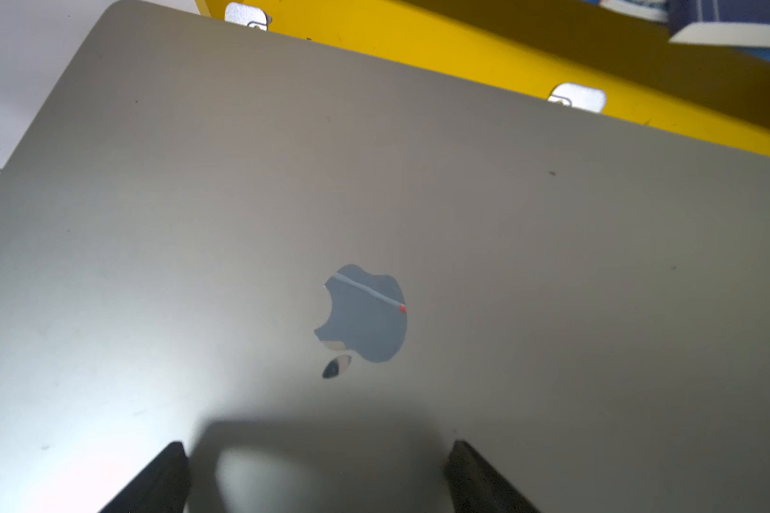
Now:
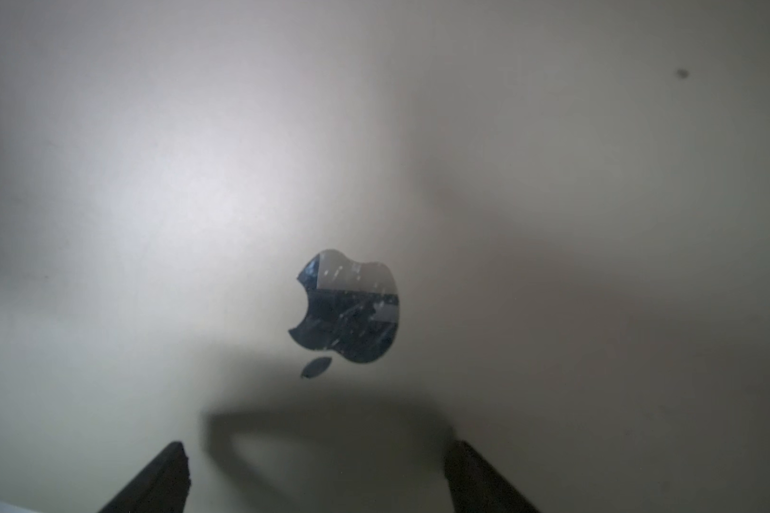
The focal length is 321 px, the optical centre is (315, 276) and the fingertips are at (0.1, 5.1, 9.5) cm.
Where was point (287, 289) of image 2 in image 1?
[314, 295]
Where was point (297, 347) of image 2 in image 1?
[321, 347]
